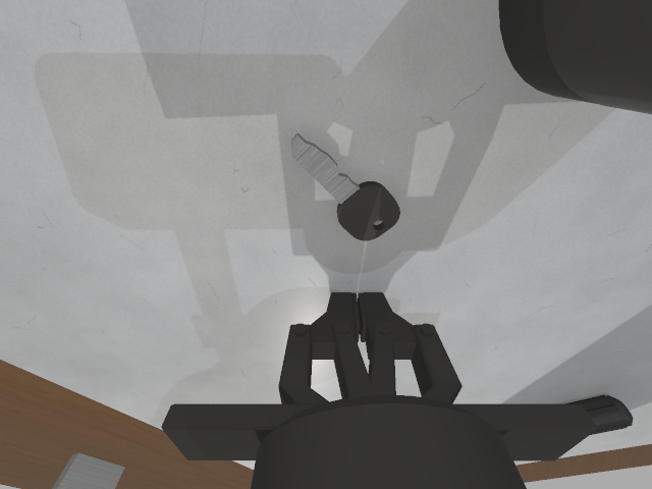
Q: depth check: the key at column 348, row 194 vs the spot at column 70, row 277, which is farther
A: That's the spot at column 70, row 277.
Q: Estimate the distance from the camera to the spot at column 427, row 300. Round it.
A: Its depth is about 5 inches.
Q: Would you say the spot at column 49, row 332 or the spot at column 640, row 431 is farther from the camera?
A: The spot at column 640, row 431 lies farther out.
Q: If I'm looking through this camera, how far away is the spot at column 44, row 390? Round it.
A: The camera is 62 inches from the spot at column 44, row 390.
